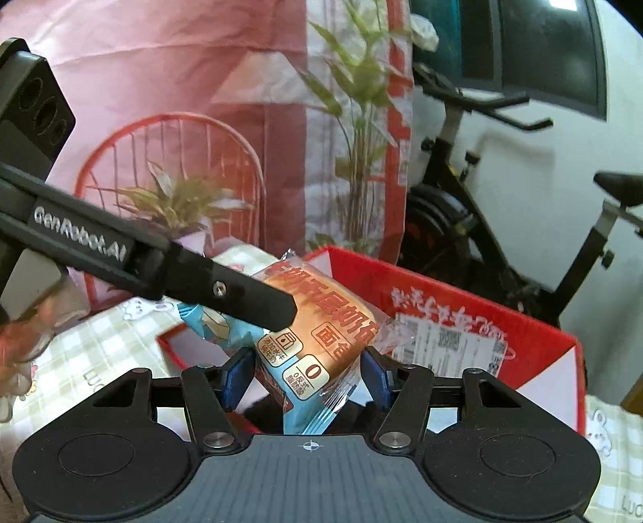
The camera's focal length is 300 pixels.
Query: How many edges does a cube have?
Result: A cube has twelve edges.
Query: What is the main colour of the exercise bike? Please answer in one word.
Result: Black
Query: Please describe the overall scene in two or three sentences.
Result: A gripper is positioned around an orange and blue snack packet, with a red box behind it on a table covered by a checked cloth. Behind the table hangs a pink and red sheet printed with a chair and plants. An exercise bike stands against a pale wall on the right, below a window.
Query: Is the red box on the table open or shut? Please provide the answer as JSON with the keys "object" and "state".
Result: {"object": "red box", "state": "open"}
Query: What's the difference between how far the surface at (306, 153) is and how far the surface at (167, 70) is from the camera? (in meters) Format: JSON
Result: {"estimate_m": 0.264}
Query: Answer this for the image: the surface at (482, 464) closer to the camera than the red box @ (439, 299)? Format: JSON
Result: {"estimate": true}
Query: What is the depth value of the surface at (310, 322)? (in meters) Format: JSON
Result: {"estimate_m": 0.143}
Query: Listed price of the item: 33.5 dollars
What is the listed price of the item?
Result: The listed price of the item is 33.5 dollars.
Query: How far back from the lens is the surface at (558, 240)? (in meters) Format: JSON
Result: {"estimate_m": 0.819}
